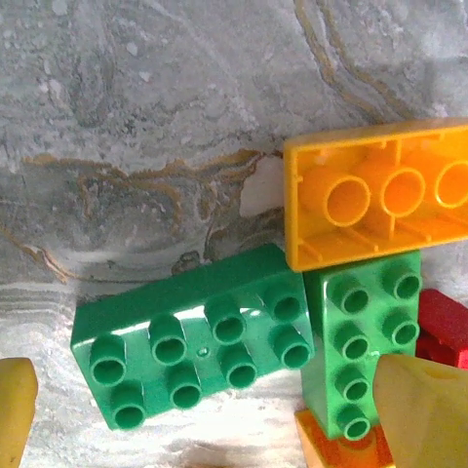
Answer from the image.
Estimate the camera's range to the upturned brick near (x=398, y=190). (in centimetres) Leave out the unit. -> 10.1
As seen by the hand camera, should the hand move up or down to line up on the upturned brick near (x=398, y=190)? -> up
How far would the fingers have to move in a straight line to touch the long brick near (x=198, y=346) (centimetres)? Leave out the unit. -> 1.2
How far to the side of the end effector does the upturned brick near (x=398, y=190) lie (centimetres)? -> 5.1 to the right
